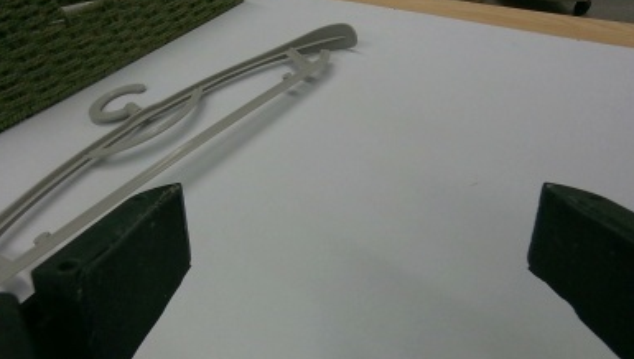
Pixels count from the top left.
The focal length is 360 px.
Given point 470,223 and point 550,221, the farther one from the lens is point 470,223.
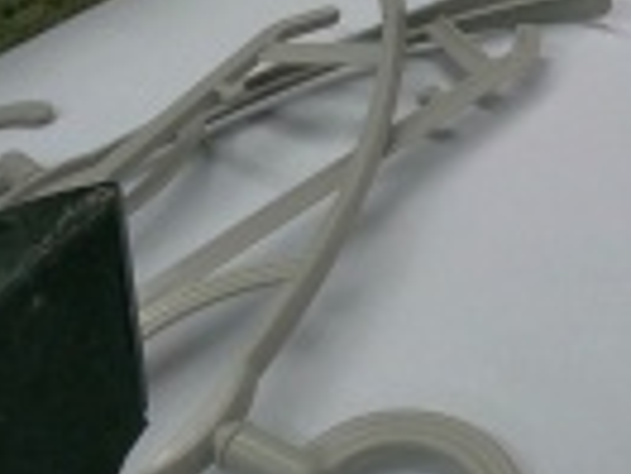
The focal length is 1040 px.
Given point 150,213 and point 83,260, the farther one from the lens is point 150,213.
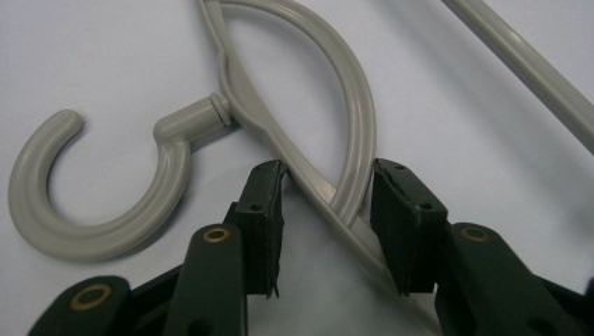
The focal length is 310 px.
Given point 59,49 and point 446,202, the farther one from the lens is point 59,49.
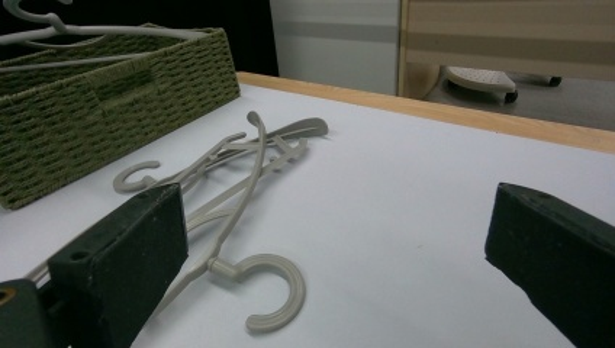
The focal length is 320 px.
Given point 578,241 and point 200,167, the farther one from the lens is point 200,167.
